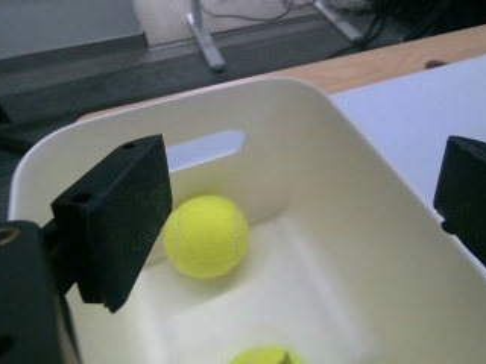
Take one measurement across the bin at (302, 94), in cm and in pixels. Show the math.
Real size ≈ 19.9 cm
Edges: (281, 79), (281, 343)
Size in the image = 343 − 79 = 264 px
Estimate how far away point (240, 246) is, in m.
0.246
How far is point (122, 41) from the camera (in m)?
1.545
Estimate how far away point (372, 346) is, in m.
0.251
